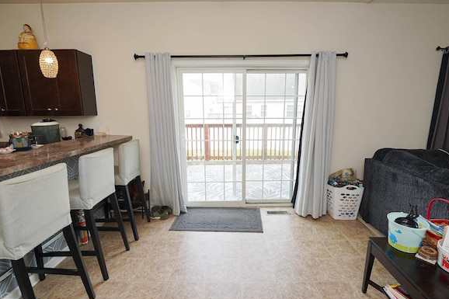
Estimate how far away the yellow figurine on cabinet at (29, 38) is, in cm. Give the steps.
Opposite edges: (27, 24), (27, 49)
True size ≈ 30.5 cm
Size in pixels = 49 - 24 = 25 px
Focal length ≈ 200 px
Distance = focal length · true size / size in pixels = 200 · 30.5 / 25 = 244.0 cm
